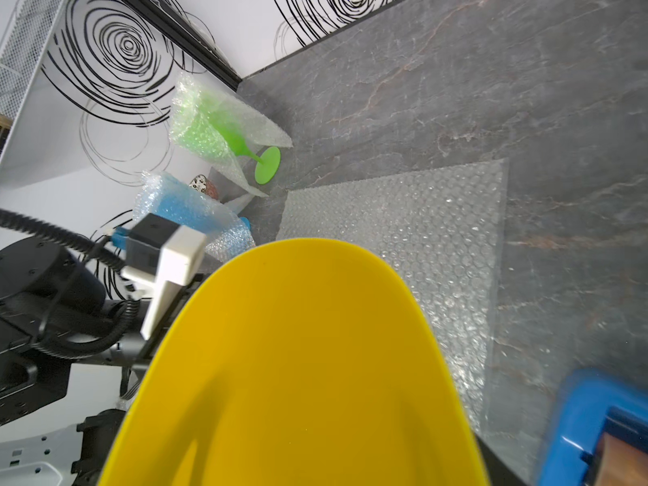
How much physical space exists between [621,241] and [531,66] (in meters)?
0.175

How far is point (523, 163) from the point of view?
0.858 ft

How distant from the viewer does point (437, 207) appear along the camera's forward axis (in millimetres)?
298

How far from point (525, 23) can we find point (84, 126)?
783mm

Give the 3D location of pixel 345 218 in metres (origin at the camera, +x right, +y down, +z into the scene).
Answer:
(0.028, -0.032, 0.372)

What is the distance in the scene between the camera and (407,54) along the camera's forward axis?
0.384m

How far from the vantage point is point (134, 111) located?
0.623 metres

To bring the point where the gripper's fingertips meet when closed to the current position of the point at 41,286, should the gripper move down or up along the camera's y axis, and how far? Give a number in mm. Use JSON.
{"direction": "up", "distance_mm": 20}

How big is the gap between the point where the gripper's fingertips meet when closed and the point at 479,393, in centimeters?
20.4

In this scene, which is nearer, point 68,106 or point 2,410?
point 2,410

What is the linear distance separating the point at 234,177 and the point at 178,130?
0.360 ft

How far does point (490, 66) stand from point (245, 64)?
63.7 centimetres

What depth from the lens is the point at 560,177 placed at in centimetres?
24.2

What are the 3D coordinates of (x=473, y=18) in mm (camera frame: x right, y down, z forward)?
(176, -250, 335)

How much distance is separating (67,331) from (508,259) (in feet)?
1.217

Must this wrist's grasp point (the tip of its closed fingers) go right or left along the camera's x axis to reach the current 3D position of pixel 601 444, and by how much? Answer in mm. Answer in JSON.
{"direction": "right", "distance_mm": 156}

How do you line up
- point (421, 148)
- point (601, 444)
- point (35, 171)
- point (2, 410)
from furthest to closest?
point (35, 171)
point (421, 148)
point (2, 410)
point (601, 444)

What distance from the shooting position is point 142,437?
80 millimetres

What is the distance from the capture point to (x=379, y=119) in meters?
0.383

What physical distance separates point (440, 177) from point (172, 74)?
2.351 feet

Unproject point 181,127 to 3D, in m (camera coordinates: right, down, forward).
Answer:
(-0.211, -0.159, 0.387)

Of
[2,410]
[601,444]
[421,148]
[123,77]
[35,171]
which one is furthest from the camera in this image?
[123,77]

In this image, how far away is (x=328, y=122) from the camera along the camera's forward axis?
450 mm

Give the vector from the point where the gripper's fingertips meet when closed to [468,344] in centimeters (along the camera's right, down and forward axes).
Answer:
(13.2, 3.3, 15.4)

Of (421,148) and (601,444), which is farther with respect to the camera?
(421,148)

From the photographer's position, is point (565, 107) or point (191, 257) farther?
point (565, 107)

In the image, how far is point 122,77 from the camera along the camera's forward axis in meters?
0.596
